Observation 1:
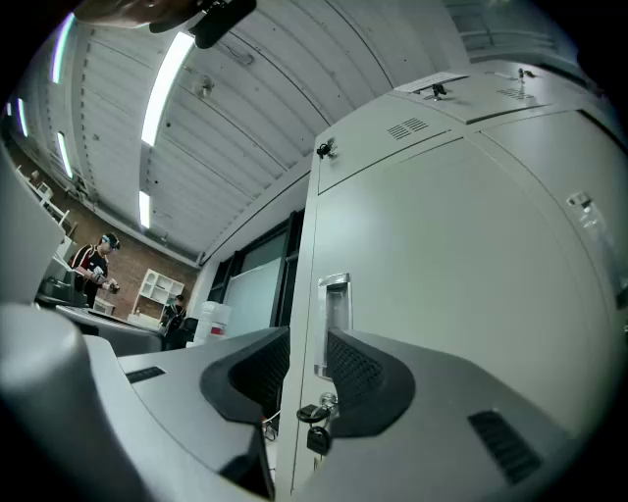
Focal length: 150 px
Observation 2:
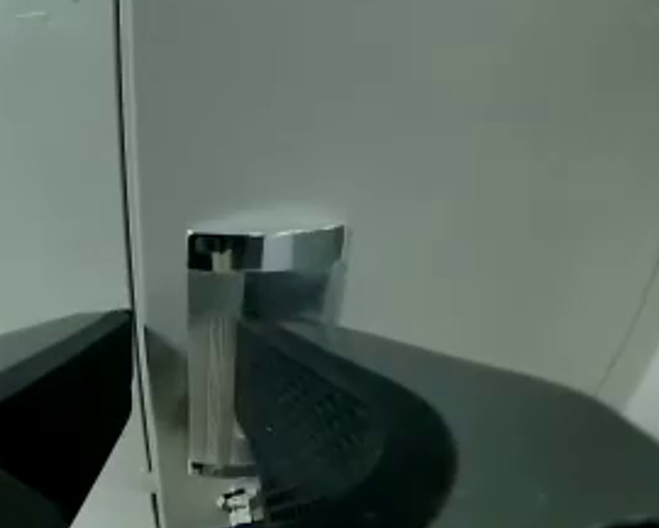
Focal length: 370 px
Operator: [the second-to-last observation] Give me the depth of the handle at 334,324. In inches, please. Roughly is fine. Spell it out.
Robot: five inches
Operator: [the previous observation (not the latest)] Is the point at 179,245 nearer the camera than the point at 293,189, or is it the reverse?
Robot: the point at 293,189
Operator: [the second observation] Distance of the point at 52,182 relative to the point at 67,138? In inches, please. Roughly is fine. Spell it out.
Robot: one inch
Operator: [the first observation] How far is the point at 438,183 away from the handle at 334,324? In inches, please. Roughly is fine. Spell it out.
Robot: seven inches
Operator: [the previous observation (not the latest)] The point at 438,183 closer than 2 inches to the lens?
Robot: nope
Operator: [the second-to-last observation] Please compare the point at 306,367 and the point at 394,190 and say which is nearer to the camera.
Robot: the point at 306,367
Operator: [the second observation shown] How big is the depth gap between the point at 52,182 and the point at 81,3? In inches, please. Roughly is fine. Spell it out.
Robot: two inches
